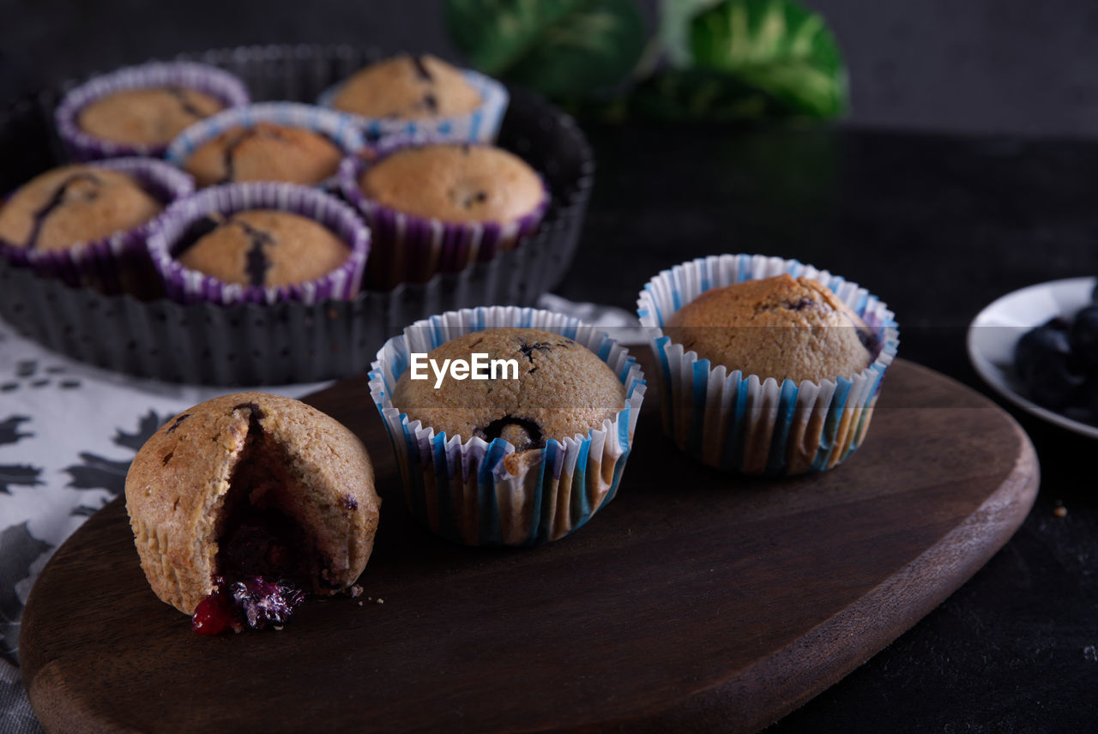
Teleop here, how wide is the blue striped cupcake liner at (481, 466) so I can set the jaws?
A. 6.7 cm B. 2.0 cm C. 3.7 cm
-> A
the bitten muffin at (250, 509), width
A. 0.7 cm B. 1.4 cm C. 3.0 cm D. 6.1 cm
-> D
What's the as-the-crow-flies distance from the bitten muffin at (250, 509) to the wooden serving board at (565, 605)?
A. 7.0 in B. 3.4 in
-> B
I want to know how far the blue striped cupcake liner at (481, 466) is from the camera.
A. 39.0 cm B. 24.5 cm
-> A
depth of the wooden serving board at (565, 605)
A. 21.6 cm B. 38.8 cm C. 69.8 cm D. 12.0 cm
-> B
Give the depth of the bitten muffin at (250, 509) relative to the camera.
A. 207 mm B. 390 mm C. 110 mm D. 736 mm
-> B
